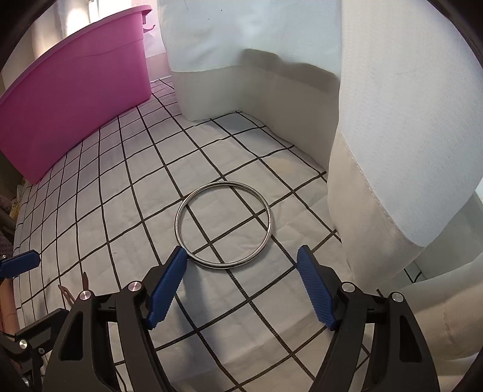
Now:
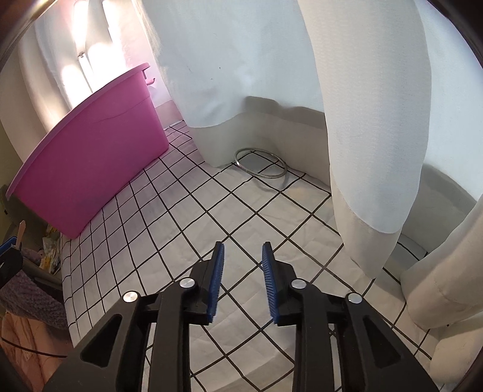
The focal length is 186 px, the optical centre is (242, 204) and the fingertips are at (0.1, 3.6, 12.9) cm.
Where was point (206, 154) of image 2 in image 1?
[184, 105]
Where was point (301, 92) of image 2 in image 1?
[311, 47]
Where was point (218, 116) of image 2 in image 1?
[206, 61]
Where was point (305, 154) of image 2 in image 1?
[300, 121]
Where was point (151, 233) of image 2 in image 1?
[101, 183]
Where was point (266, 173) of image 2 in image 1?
[246, 135]
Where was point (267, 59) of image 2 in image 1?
[278, 10]
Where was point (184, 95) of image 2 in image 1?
[174, 34]
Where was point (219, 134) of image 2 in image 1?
[203, 84]
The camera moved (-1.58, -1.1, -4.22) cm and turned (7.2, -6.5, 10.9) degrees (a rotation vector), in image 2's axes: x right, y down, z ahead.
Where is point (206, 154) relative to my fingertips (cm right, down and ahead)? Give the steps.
Match in image 1: (184, 105)
Lens distortion: too large to triangulate
Estimated depth ~ 26.5 cm
Right of the camera ~ -5.4 cm
Down from the camera ~ -7.4 cm
From the fingertips = (right, down, depth) - fingertips = (-5.4, -7.4, 26.5) - (0.1, 3.6, 12.9) = (-5.5, -11.0, 13.6) cm
Between the fingers? no
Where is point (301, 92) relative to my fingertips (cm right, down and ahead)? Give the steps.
Match in image 1: (311, 47)
Lens distortion: too large to triangulate
Estimated depth ~ 17.1 cm
Right of the camera ~ 6.5 cm
Down from the camera ~ -12.4 cm
From the fingertips = (right, down, depth) - fingertips = (6.5, -12.4, 17.1) - (0.1, 3.6, 12.9) = (6.4, -16.0, 4.2) cm
Between the fingers? no
